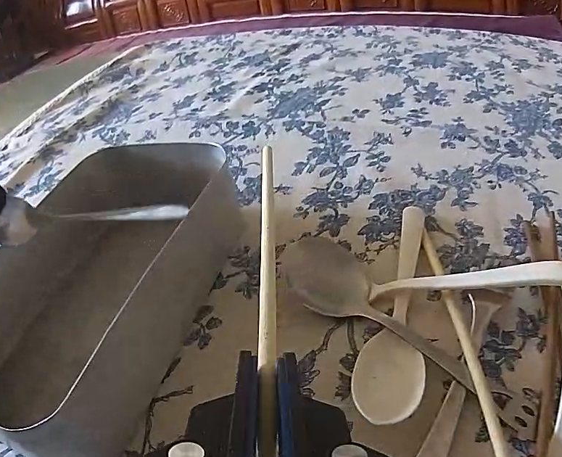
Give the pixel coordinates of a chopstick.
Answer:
(267, 262)

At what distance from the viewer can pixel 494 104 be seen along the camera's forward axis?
389 millimetres

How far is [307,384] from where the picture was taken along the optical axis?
20.1 cm

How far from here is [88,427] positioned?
0.519 feet

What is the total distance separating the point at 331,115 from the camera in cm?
40.6

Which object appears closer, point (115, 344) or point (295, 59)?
point (115, 344)

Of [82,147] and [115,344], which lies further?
[82,147]

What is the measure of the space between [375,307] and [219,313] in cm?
8.6

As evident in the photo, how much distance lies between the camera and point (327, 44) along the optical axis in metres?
0.586

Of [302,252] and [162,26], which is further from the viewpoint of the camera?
[162,26]

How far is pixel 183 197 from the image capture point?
0.320 meters

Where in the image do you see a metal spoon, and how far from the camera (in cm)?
(153,213), 31.7 cm

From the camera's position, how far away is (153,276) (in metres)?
0.200

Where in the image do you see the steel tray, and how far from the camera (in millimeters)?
[96, 305], 262 millimeters

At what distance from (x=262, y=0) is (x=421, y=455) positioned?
1398mm

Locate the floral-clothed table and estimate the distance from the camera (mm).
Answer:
(523, 117), 364 mm

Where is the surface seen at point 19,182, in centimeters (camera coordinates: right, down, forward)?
(-28.4, -5.4, 42.7)

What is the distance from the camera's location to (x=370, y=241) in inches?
10.58

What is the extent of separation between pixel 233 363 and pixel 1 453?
0.465 ft

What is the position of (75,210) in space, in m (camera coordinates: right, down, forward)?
(-0.148, -0.014, 0.299)

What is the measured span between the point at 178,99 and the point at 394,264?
1.184 ft
